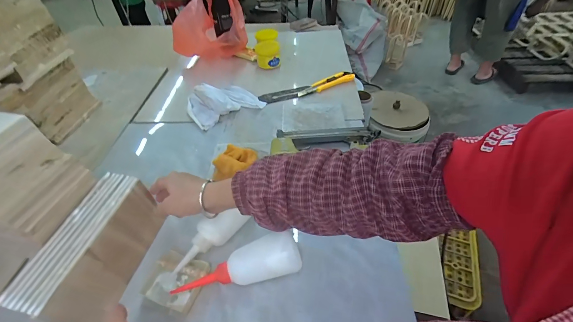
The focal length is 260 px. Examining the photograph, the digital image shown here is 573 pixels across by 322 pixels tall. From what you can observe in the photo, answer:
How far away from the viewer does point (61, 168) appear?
35.7 centimetres

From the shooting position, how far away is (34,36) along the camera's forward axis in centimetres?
56.6

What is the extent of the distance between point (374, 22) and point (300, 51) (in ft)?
4.143

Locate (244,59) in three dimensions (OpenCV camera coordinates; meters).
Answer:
(-0.143, -0.345, 0.895)

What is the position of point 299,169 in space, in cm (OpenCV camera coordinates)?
(1.7, 1.1, 33.1)

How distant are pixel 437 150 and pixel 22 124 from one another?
0.465 m

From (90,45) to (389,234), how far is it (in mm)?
1934

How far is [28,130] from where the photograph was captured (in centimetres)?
32.4

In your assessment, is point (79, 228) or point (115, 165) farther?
point (115, 165)

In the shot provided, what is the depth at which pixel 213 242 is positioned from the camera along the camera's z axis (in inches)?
15.90

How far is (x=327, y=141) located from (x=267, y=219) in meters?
0.288

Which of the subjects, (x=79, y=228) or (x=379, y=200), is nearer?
(x=379, y=200)

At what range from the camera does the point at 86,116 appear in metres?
0.702

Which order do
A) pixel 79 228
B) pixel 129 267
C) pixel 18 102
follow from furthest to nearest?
pixel 18 102
pixel 129 267
pixel 79 228

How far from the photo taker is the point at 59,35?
628 millimetres

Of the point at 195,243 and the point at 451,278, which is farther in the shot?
the point at 451,278

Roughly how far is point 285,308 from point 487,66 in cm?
244.9

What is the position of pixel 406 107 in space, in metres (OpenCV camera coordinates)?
(0.601, -0.265, 1.323)

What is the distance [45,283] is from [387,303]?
1.378 feet

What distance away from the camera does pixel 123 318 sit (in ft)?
0.884

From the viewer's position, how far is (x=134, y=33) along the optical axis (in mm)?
1445

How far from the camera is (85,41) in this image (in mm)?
1530

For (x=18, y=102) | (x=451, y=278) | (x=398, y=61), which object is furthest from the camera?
(x=398, y=61)
